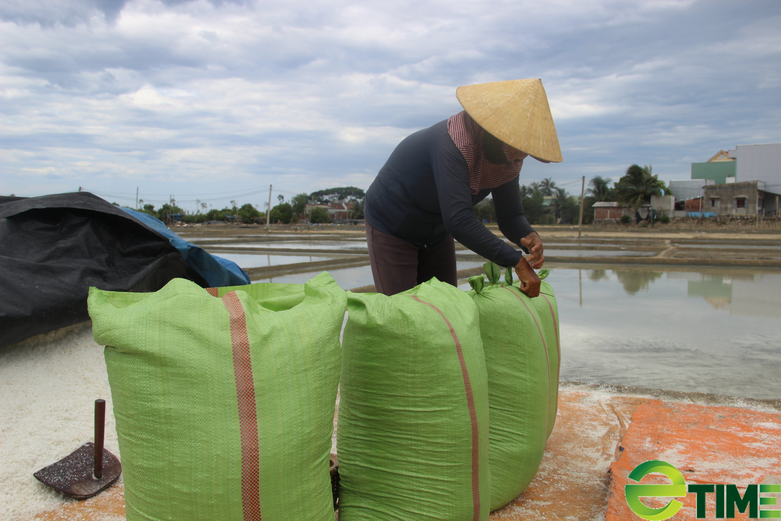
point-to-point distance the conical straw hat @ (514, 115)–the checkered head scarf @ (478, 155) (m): 0.2
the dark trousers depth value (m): 2.7
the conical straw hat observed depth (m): 2.3
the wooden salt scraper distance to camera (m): 2.3
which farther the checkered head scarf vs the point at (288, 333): checkered head scarf
